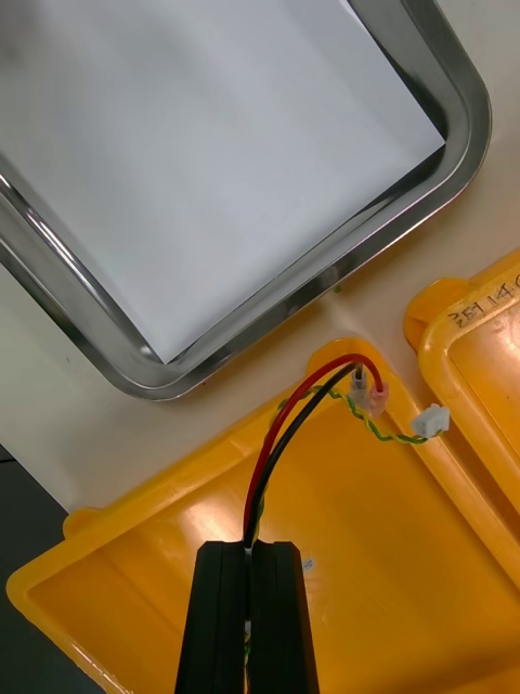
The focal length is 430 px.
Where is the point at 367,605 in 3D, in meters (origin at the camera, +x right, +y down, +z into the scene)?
(0.094, 0.209, 0.342)

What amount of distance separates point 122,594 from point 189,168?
0.338m

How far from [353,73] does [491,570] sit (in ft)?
1.147

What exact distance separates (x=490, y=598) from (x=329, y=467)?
0.168 meters

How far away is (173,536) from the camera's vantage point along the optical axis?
1.129 ft

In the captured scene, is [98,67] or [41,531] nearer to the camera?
[98,67]

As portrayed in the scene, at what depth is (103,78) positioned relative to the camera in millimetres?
241

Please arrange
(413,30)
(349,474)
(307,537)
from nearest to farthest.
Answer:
(413,30) < (349,474) < (307,537)

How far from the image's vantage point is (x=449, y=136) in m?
0.219

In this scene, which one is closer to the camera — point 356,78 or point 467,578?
point 356,78

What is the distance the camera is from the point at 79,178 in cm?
26.1

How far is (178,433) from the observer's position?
1.030 feet

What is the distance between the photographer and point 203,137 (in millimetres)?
244

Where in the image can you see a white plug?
(432, 422)

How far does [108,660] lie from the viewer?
1.053ft

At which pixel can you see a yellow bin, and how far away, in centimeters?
(369, 564), 32.8 centimeters

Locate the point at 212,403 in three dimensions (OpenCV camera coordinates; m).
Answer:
(-0.027, 0.040, 0.303)

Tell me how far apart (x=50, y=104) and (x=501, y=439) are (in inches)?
12.33

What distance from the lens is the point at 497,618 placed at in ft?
1.087
